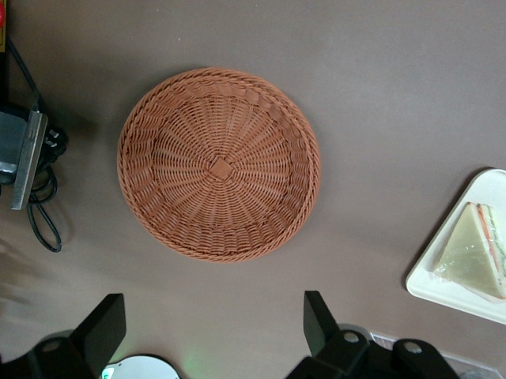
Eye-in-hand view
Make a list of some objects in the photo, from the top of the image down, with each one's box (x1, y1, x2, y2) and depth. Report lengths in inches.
round brown wicker basket: [118, 68, 320, 262], 18.7 in
white rectangular plate: [406, 169, 506, 325], 19.5 in
wrapped sandwich: [434, 203, 506, 302], 19.2 in

